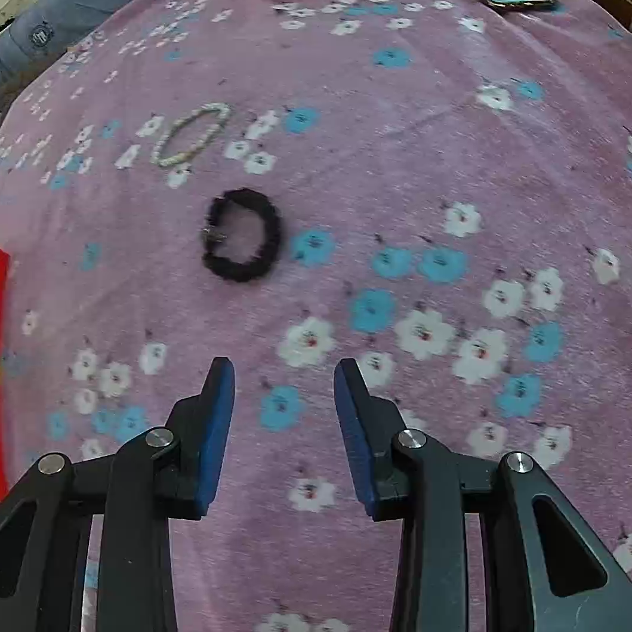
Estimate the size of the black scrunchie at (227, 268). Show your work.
Actual size ~ 5.6 cm
Opposite edges: (232, 281), (253, 190)
Size in the image = sqrt((253 - 232)**2 + (281 - 190)**2) = 93 px
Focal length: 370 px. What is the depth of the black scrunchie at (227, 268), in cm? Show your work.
Distance = focal length * actual size / size in the image = 370 * 5.6 / 93 = 22.3 cm
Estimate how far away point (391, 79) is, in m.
0.22
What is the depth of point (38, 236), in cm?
30.7
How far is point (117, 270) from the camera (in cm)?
24.2
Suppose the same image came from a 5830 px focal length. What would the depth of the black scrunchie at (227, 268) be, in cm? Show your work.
Distance = focal length * actual size / size in the image = 5830 * 5.6 / 93 = 351.1 cm
